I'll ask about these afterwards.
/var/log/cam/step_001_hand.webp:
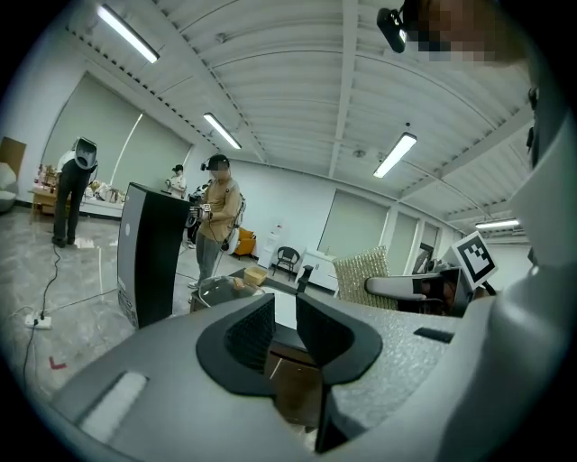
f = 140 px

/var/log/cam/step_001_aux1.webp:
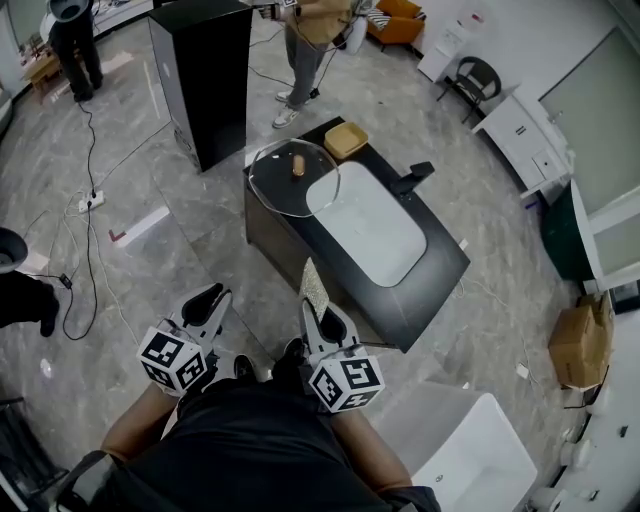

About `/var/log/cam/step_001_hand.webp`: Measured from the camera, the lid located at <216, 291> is 0.52 m away.
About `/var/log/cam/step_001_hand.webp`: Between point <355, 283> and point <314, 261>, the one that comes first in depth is point <355, 283>.
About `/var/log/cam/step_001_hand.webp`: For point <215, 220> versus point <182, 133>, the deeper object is point <182, 133>.
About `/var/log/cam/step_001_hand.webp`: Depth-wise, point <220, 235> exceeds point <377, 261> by 1.18 m.
